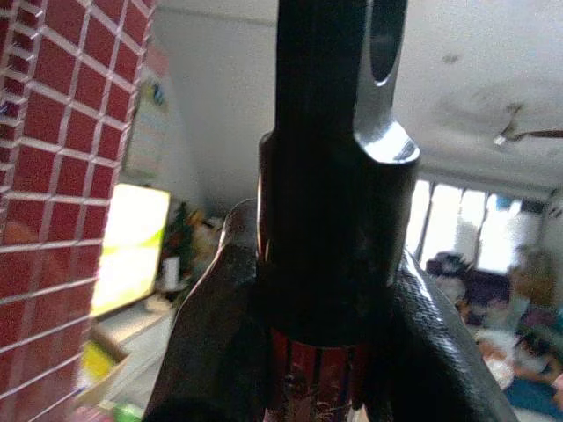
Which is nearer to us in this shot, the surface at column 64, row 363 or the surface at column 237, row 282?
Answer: the surface at column 237, row 282
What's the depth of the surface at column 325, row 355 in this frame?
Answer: 6.0 centimetres
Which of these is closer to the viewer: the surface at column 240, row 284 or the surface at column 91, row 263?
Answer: the surface at column 240, row 284
